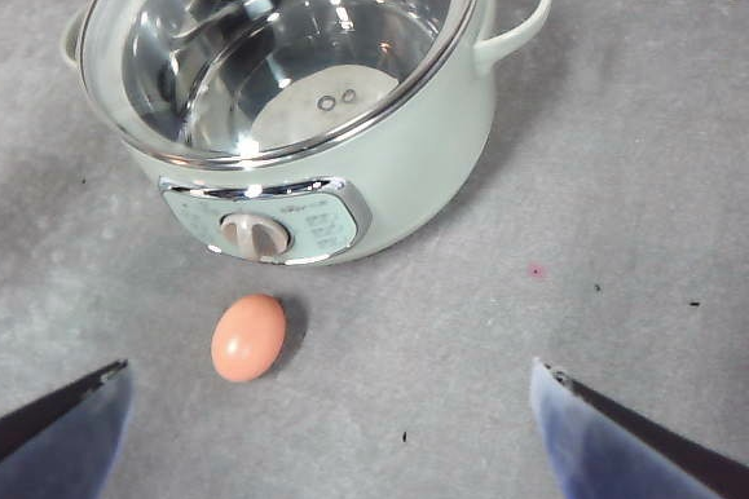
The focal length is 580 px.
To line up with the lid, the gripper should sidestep left.
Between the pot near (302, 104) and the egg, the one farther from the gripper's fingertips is the pot.
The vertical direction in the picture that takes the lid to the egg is down.
